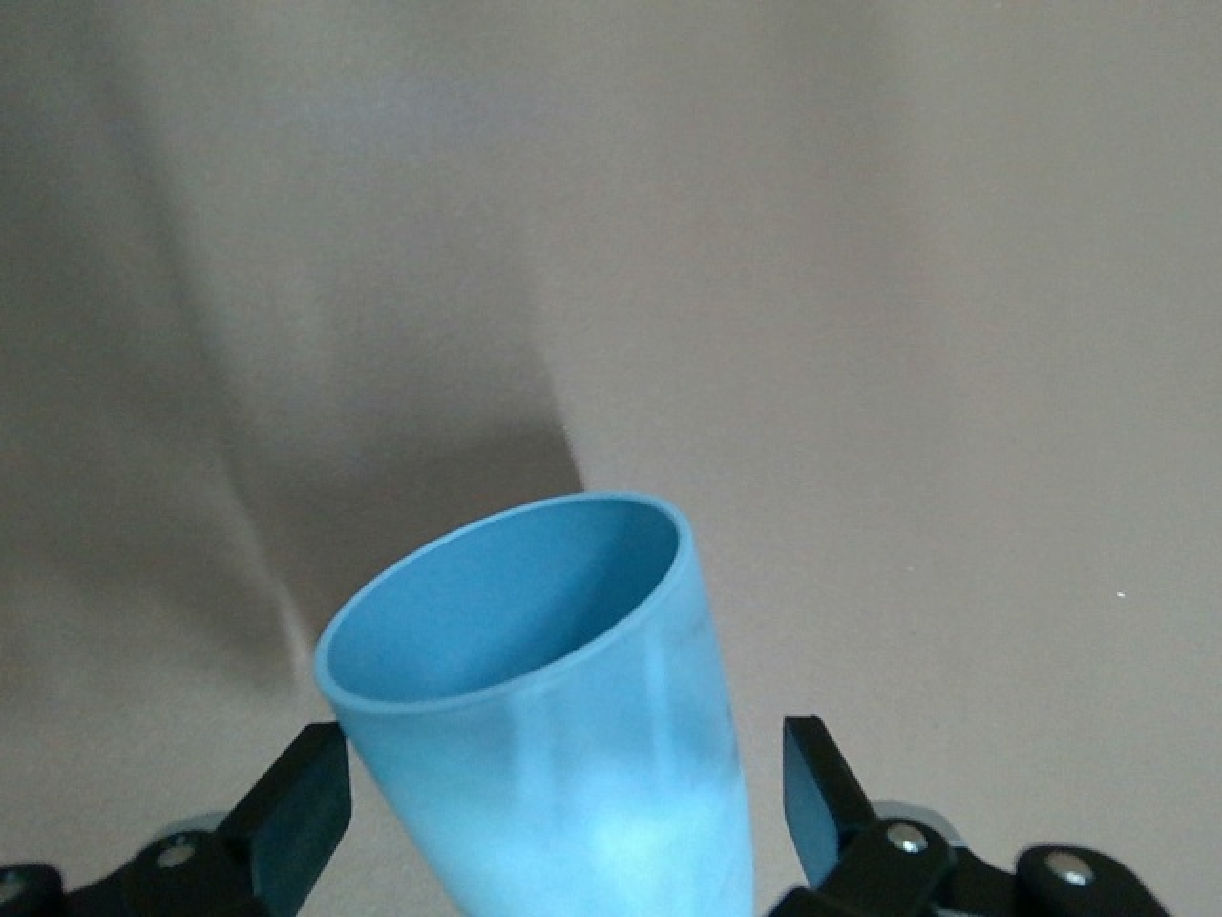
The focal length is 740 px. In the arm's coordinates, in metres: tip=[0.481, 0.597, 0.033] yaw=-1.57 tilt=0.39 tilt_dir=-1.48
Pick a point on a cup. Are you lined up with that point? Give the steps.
Cup: pixel (573, 767)
Spot straight below the gripper: (567, 730)
Error right in the image ≈ -0.011 m
Error up in the image ≈ 0.012 m (measured parallel to the ground, though from here the point appears below the landing spot)
Image right, in the arm's axes = (cos(yaw), sin(yaw)) = (cos(-1.57), sin(-1.57)) = (0.001, -1.000)
Image up, in the arm's axes = (-sin(yaw), cos(yaw)) = (1.000, 0.001)
Move = error right · image right + error up · image up = -0.011 · (0.001, -1.000) + 0.012 · (1.000, 0.001) = (0.012, 0.011) m
Target = tip + move = (0.481, 0.597) + (0.012, 0.011) = (0.493, 0.608) m
Distance to move = √(0.012² + 0.011²) = 0.016 m
Lined up (within 0.02 m)? 0.016 < 0.02, so yes
